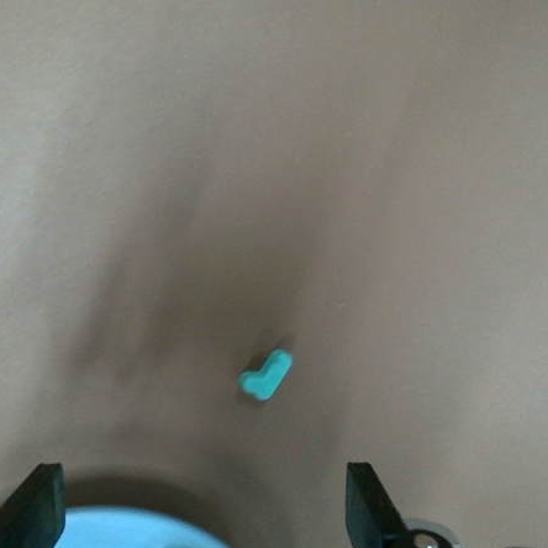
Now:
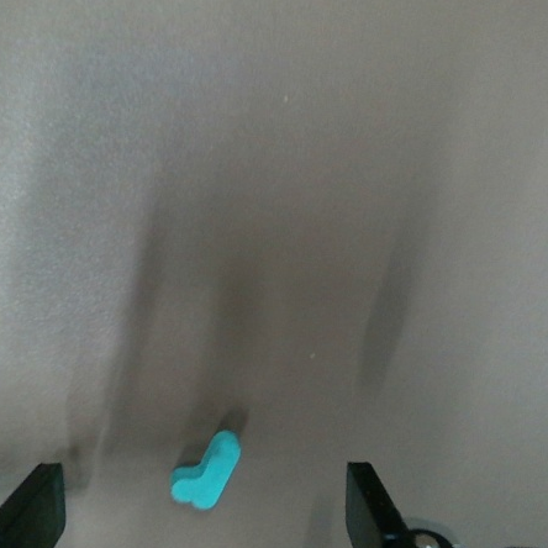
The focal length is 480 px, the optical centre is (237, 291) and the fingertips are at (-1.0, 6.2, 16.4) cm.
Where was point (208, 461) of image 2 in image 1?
[268, 367]
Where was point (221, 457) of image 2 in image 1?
[278, 364]
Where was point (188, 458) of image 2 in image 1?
[253, 365]
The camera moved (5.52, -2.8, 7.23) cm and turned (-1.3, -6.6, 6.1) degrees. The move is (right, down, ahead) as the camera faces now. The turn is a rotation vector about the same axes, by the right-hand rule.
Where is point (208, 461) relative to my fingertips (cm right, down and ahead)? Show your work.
Same point in image 1: (268, 367)
Lens distortion: small
Corrected for the turn = (268, 367) rotated by (1.3, 6.6, -6.1) degrees = (331, 350)
Parallax in x = 331 − 208 = 123 px
Pixels from centre = 331 − 237 = 94 px
Depth = (focal length × move right − pixels from centre × move ahead) ÷ parallax = (480 × 5.52 − 94 × 7.23) ÷ 123 = (2649.6 − 679.62) ÷ 123 = 1969.98 ÷ 123 = 16.0 cm
Right of the camera = (x − centre x) × depth ÷ focal length = (208 − 237) × 16.0 ÷ 480 = -1.0 cm
Down from the camera = (y − centre y) × depth ÷ focal length = (461 − 291) × 16.0 ÷ 480 = 5.7 cm
From the fingertips = (right, down, depth) − fingertips = (-1.0, 5.7, 16.0) − (-1.0, 6.2, 16.4) = (0.0, -0.5, -0.4) cm
Would the fingertips close on that exact spot? yes
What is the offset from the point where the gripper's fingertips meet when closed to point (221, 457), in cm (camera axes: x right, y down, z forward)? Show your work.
Same point in image 1: (278, 364)
Lens distortion: small
Corrected for the turn = (278, 364) rotated by (1.3, 6.6, -6.1) degrees = (341, 346)
Parallax in x = 341 − 221 = 120 px
Pixels from centre = 341 − 237 = 104 px
Depth = (focal length × move right − pixels from centre × move ahead) ÷ parallax = (480 × 5.52 − 104 × 7.23) ÷ 120 = (2649.6 − 751.92) ÷ 120 = 1897.68 ÷ 120 = 15.8 cm
Right of the camera = (x − centre x) × depth ÷ focal length = (221 − 237) × 15.8 ÷ 480 = -0.5 cm
Down from the camera = (y − centre y) × depth ÷ focal length = (457 − 291) × 15.8 ÷ 480 = 5.5 cm
From the fingertips = (right, down, depth) − fingertips = (-0.5, 5.5, 15.8) − (-1.0, 6.2, 16.4) = (0.5, -0.7, -0.6) cm
Would the fingertips close on that exact spot? yes
